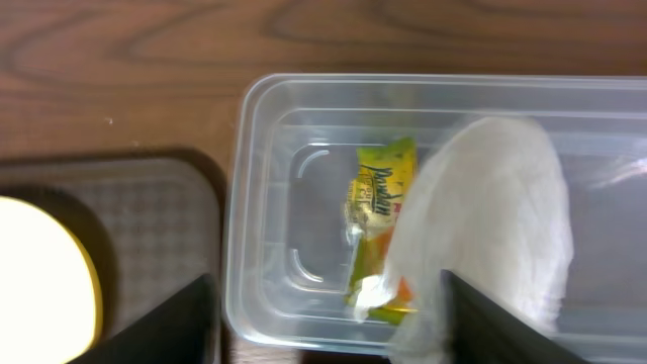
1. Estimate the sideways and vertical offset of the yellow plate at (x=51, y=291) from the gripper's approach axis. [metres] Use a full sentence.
The gripper should go 0.209 metres to the left and 0.111 metres down.
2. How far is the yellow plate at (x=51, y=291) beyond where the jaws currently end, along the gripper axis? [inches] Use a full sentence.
Only counting the approach direction, the yellow plate at (x=51, y=291) is forward of the fingertip plane by 4.7 inches.
